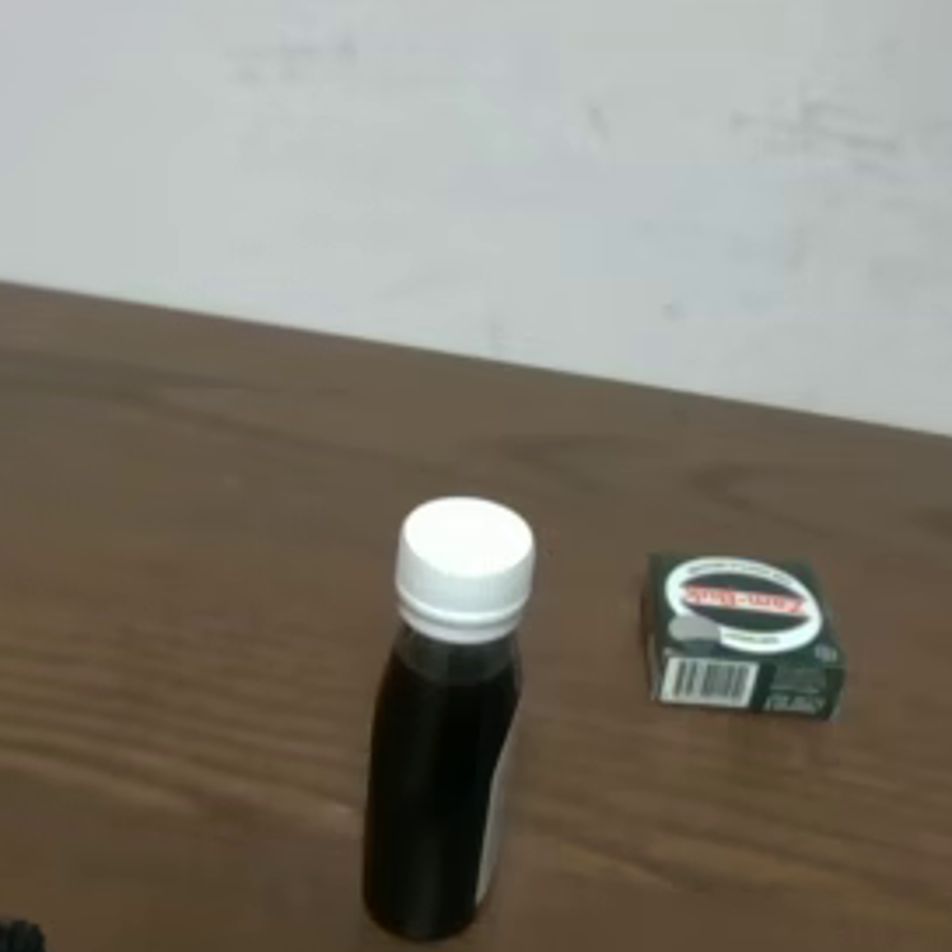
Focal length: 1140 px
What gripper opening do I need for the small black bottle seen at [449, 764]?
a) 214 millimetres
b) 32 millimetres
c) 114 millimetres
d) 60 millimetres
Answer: b
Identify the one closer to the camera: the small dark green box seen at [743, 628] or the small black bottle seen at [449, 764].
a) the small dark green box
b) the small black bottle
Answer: b
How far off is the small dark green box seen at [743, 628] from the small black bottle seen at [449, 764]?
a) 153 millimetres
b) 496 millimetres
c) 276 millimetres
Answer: a
